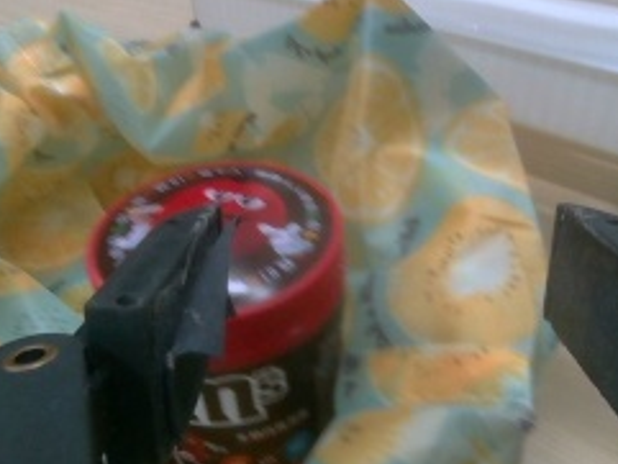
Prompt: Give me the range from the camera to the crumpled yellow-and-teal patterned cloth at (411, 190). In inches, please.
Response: 6.9

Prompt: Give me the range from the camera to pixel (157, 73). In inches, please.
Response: 9.4

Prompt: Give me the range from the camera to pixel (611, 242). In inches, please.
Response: 3.2

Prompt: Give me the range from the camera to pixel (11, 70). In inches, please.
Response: 9.0

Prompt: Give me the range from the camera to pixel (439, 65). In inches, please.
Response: 7.2

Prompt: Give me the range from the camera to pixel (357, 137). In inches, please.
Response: 7.1

